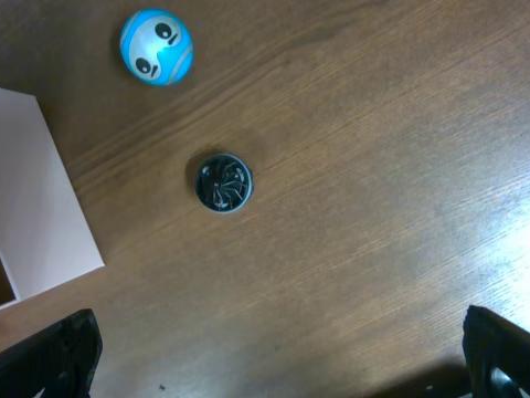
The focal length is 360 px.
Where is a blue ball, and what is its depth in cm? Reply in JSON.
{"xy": [156, 38], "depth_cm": 27.9}
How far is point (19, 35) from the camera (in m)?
0.363
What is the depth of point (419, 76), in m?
0.303
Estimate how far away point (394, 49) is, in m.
0.304
